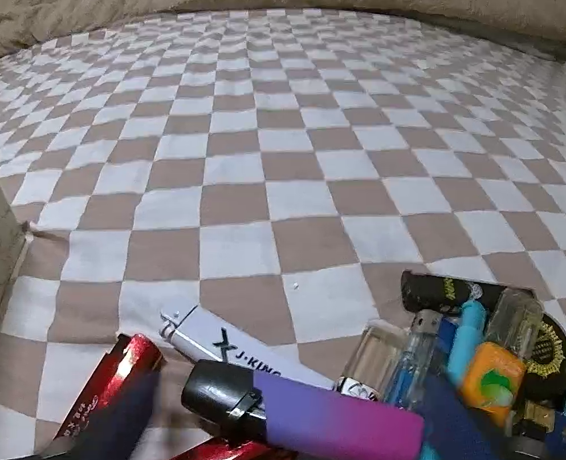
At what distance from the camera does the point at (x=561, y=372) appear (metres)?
Roughly 0.111 metres from the viewpoint.
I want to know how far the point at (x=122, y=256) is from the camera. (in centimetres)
It's about 17.4 centimetres away.
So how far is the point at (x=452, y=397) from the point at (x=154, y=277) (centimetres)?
My estimate is 14.0 centimetres.
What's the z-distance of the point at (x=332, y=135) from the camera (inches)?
Its depth is about 10.8 inches.
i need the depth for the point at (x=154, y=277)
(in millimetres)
I'd estimate 165 millimetres.
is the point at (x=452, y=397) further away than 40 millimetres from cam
Yep
